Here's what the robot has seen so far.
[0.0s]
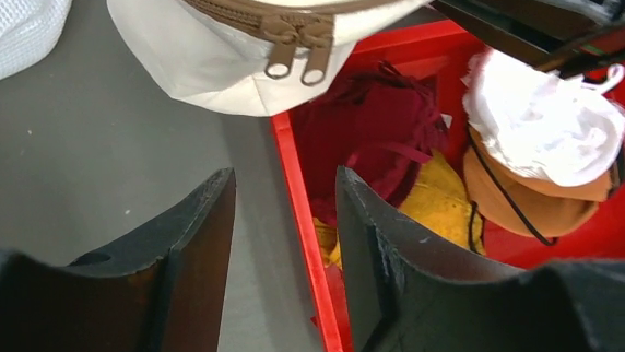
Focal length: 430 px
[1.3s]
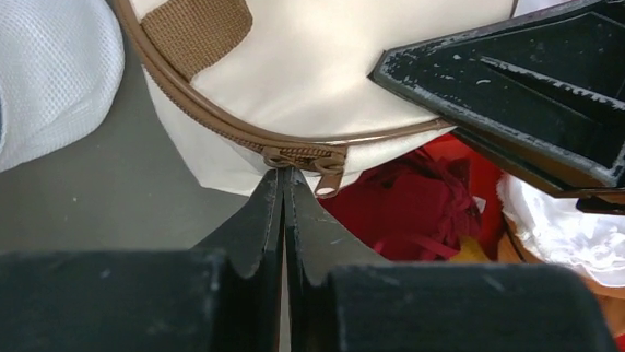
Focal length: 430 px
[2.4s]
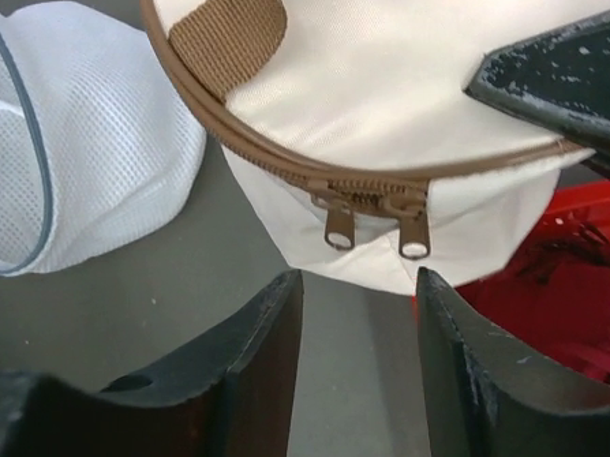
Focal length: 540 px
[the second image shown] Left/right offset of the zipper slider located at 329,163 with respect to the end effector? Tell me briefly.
Looks like 16 millimeters right.
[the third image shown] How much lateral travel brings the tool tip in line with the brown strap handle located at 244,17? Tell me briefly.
About 30 millimeters left.
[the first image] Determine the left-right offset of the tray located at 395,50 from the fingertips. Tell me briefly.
It comes to 98 millimeters right.
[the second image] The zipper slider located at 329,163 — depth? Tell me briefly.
Depth: 152 millimeters.
